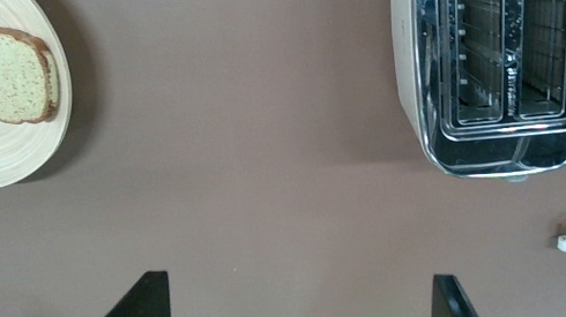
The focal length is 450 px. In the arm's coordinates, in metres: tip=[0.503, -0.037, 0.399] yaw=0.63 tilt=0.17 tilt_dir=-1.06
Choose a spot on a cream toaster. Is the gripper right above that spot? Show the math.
Cream toaster: pixel (505, 15)
Spot straight below the gripper: (328, 78)
Error right in the image ≈ 0.144 m
Error up in the image ≈ 0.083 m
Image right, in the arm's axes = (cos(yaw), sin(yaw)) = (cos(0.63), sin(0.63)) = (0.808, 0.589)
Image up, in the arm's axes = (-sin(yaw), cos(yaw)) = (-0.589, 0.808)
Move = error right · image right + error up · image up = 0.144 · (0.808, 0.589) + 0.083 · (-0.589, 0.808) = (0.067, 0.152) m
New position = tip + move = (0.503, -0.037) + (0.067, 0.152) = (0.570, 0.115) m
Length of the move = √(0.067² + 0.152²) = 0.166 m
Lined up (within 0.02 m)? 0.166 ≥ 0.02, so no
